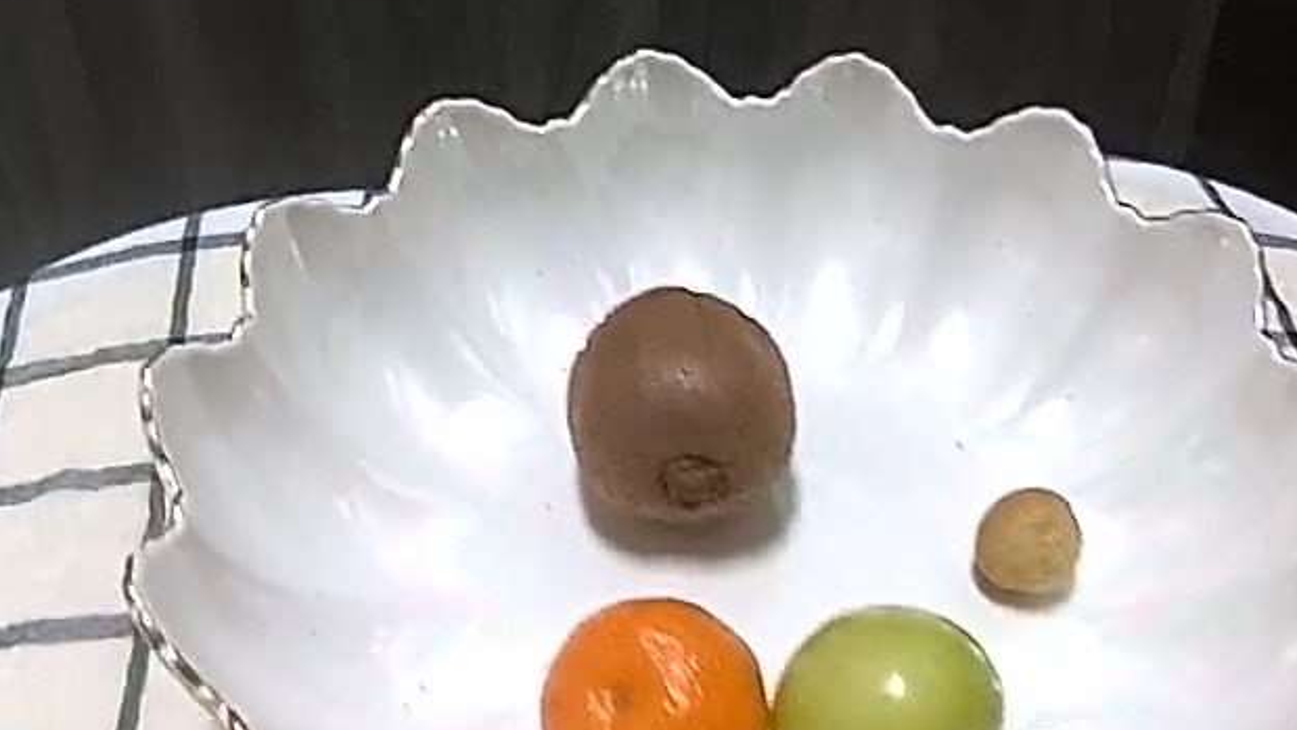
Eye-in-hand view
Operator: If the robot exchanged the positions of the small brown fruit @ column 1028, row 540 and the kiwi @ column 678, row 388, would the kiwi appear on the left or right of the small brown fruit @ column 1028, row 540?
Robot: right
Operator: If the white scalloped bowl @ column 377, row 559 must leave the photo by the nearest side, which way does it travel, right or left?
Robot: left
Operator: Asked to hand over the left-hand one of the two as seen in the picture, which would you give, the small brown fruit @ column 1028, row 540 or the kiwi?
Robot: the kiwi
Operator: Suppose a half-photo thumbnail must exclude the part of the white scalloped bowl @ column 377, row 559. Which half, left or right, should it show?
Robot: right
